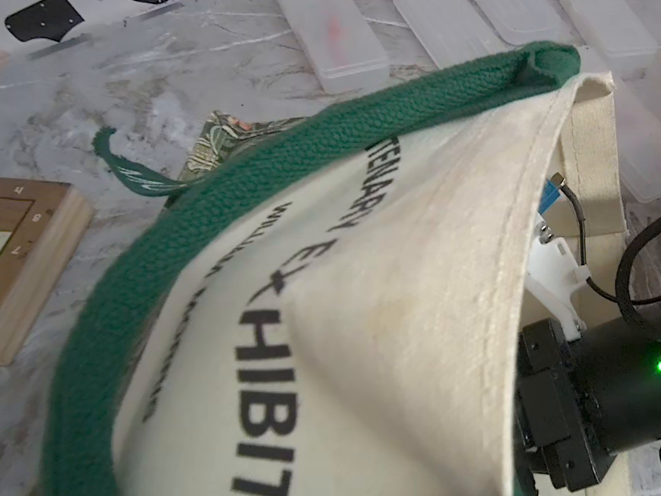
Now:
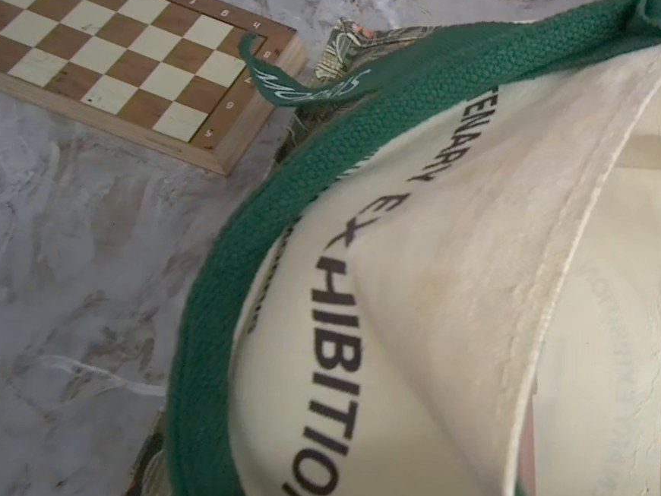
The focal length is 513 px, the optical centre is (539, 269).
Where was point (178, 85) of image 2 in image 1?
out of view
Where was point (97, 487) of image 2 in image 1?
out of view
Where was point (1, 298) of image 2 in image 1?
out of view
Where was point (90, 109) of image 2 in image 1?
out of view
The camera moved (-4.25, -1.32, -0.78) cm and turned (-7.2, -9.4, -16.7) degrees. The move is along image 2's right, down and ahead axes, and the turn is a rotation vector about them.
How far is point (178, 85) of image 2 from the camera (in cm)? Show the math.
In image 1: out of view, so can't triangulate
Estimated depth ≈ 36.0 cm
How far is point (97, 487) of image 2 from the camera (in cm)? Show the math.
In image 1: out of view, so can't triangulate
Estimated depth ≈ 28.6 cm
